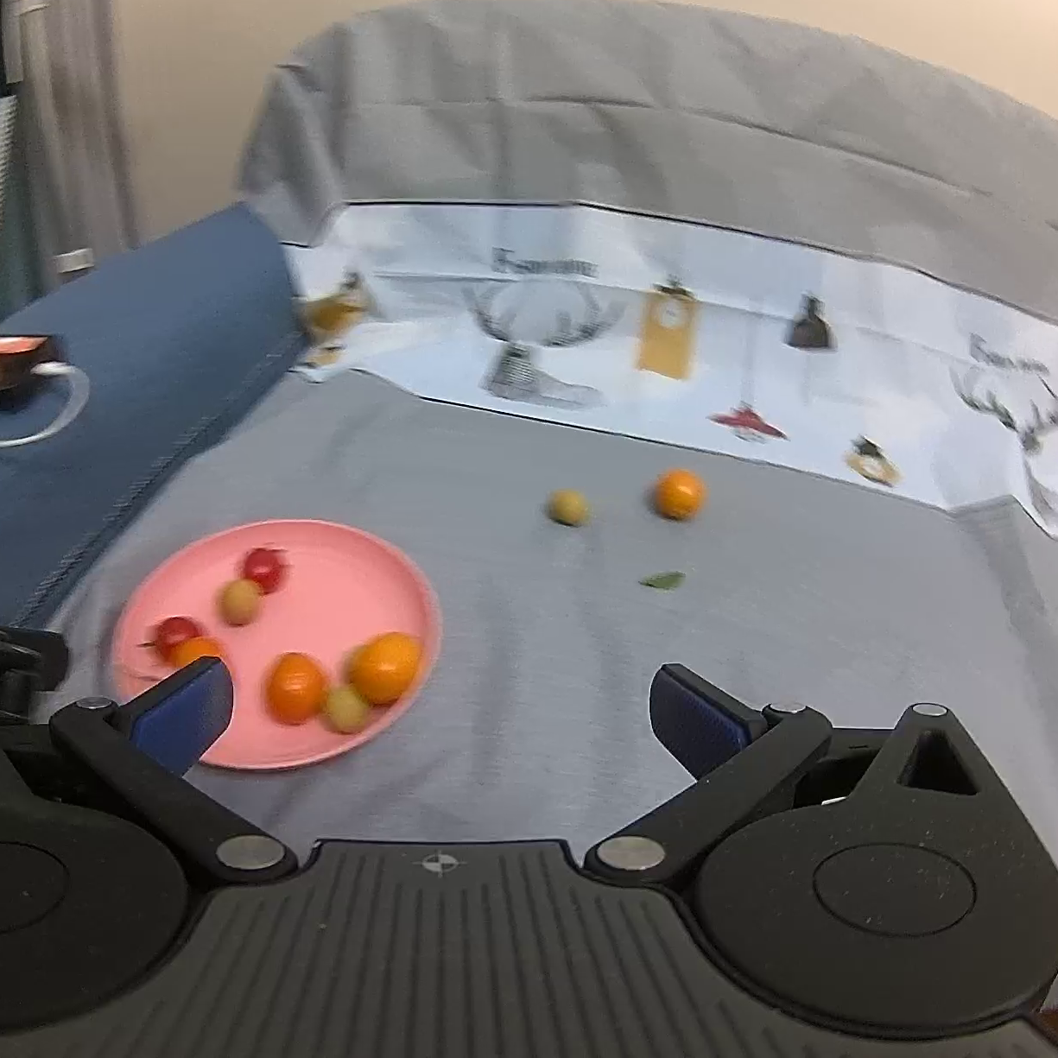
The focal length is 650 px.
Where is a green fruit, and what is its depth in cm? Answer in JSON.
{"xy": [345, 709], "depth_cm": 33.3}
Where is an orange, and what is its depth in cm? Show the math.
Pixel: (383, 666)
Edges: (359, 692), (411, 636)
Apparent span = √((411 - 359)² + (692 - 636)²) = 76 px
Real span ≈ 4.1 cm
Distance from the camera = focal length · real span / apparent span = 650 · 4.1 / 76 = 35.1 cm
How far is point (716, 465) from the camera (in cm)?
54.7
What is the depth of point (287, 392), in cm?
63.9
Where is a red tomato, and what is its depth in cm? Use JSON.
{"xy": [263, 564], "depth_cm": 41.7}
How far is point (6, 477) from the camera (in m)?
0.34
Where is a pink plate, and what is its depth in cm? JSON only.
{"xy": [350, 588], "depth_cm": 42.6}
